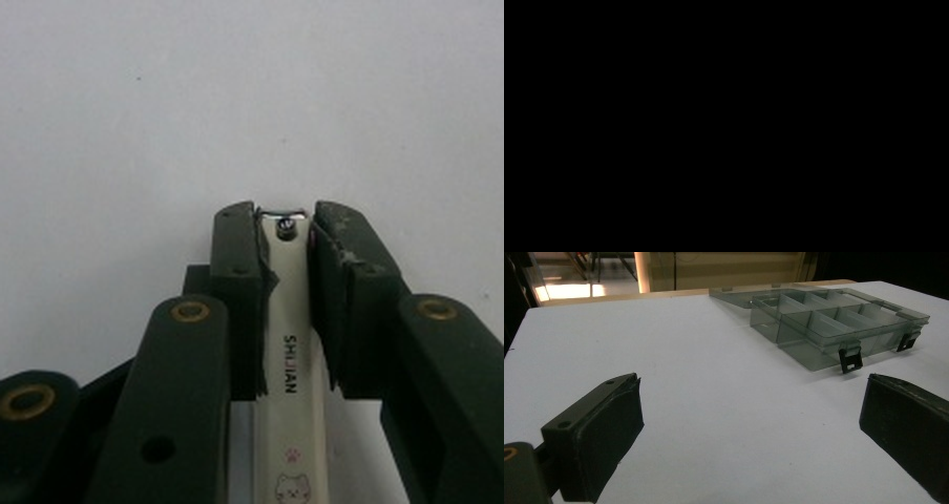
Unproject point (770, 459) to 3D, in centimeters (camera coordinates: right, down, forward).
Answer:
(3.0, 5.6, 15.7)

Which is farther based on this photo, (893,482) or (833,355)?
(833,355)

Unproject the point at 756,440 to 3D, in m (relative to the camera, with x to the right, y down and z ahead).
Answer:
(0.022, 0.046, 0.169)

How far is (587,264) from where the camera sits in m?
2.475

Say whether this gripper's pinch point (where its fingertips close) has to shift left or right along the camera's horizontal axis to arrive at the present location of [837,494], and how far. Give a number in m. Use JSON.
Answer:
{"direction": "right", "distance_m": 0.059}

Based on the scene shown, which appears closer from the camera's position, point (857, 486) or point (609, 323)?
point (857, 486)

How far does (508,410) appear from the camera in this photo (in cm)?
17.2

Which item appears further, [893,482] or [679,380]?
[679,380]

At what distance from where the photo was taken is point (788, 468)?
5.98 inches

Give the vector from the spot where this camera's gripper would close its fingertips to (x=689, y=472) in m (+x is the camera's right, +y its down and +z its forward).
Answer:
(-0.034, 0.058, 0.033)

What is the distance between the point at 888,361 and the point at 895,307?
0.094 meters

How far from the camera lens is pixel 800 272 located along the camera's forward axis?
1670 mm

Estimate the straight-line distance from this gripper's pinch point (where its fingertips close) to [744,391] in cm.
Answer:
10.1

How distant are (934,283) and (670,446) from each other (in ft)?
4.234

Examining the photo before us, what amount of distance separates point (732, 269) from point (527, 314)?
1.457 m

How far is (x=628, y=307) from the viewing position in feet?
1.147

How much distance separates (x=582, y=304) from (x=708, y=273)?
132.0 cm

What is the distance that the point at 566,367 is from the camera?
0.717ft

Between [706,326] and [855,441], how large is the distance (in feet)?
0.746

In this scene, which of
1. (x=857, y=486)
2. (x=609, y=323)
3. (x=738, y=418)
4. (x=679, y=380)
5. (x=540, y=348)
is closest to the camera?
(x=857, y=486)

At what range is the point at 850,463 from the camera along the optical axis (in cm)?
15.9

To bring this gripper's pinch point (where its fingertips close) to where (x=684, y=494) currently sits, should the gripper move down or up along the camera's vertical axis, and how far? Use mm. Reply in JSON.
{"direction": "down", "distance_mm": 66}

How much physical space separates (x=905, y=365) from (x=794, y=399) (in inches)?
6.75

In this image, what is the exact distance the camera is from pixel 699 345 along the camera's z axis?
27.3 centimetres

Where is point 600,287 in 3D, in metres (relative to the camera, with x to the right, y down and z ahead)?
(-1.199, -0.869, 2.160)

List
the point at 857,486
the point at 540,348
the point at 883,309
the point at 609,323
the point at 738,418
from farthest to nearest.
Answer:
the point at 883,309 → the point at 609,323 → the point at 540,348 → the point at 738,418 → the point at 857,486

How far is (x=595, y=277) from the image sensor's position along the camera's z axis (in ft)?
7.928
